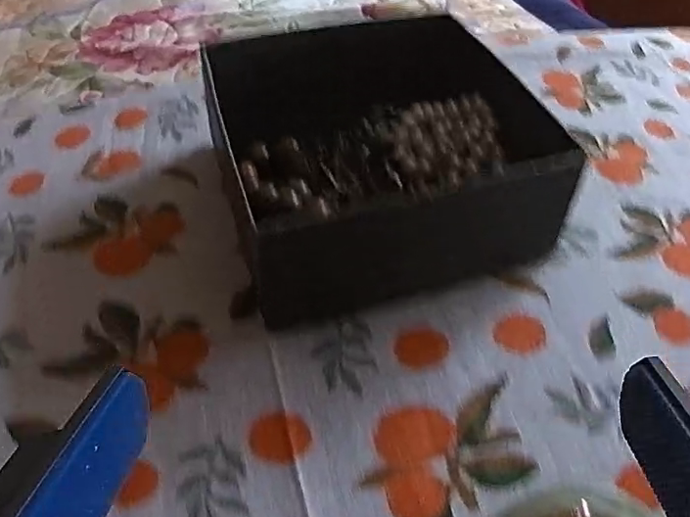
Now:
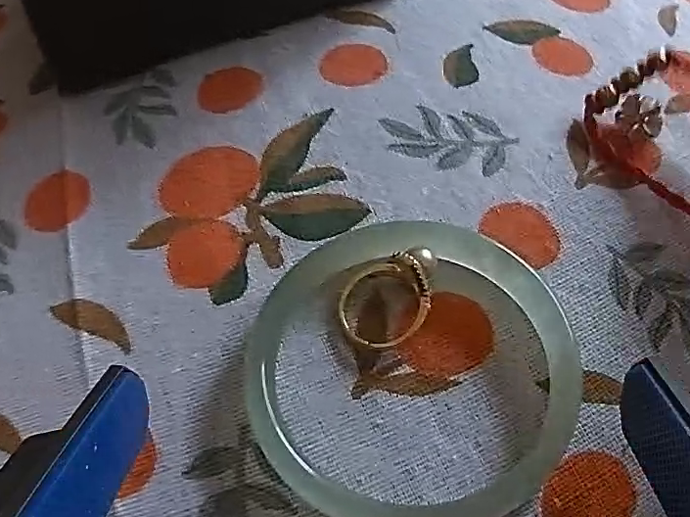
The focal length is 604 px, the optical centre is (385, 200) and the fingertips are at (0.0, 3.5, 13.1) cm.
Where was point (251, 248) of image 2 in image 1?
[452, 493]
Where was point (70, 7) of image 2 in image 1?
[299, 275]
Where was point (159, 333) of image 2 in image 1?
out of view
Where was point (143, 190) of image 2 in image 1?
[358, 436]
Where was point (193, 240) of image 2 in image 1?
[406, 484]
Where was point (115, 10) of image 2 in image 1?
[334, 278]
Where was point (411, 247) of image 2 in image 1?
[573, 502]
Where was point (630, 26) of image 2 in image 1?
out of view
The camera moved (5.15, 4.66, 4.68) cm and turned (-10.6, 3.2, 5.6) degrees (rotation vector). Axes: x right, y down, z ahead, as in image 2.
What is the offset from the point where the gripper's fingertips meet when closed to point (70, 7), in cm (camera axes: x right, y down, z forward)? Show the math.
Same point in image 1: (299, 275)
Lens distortion: too large to triangulate
Estimated depth ≈ 15.1 cm
Right of the camera ≈ -9.1 cm
Down from the camera ≈ -5.6 cm
Offset = (right, down, depth) - fingertips = (-9.1, -5.6, 15.1) - (0.0, 3.5, 13.1) = (-9.1, -9.1, 2.0) cm
Between the fingers? no
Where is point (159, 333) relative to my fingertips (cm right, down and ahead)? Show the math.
Same point in image 1: out of view, so can't triangulate
Estimated depth ≈ 12.9 cm
Right of the camera ≈ -5.2 cm
Down from the camera ≈ 3.0 cm
Offset = (right, down, depth) - fingertips = (-5.2, 3.0, 12.9) - (0.0, 3.5, 13.1) = (-5.2, -0.5, -0.2) cm
Between the fingers? no
